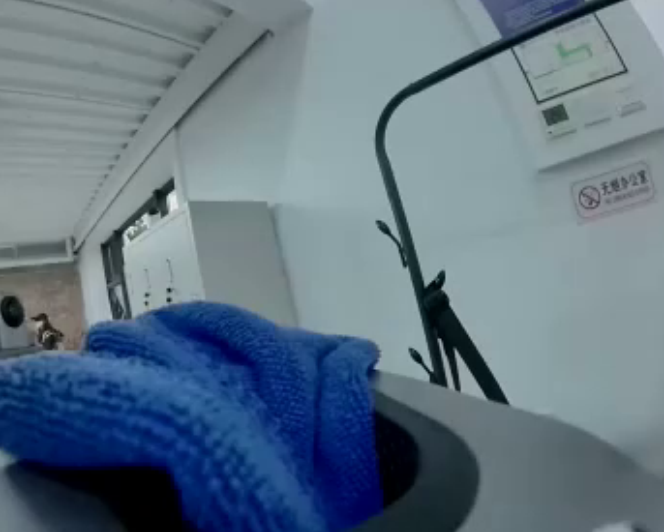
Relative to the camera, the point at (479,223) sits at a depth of 0.880 meters.
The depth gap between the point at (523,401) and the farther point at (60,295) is 2.965 meters.
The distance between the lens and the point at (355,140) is 1.048 meters.
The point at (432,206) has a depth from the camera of 0.951 meters.
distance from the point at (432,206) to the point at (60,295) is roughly 5.774 meters
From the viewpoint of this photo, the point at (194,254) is 0.974 meters away.
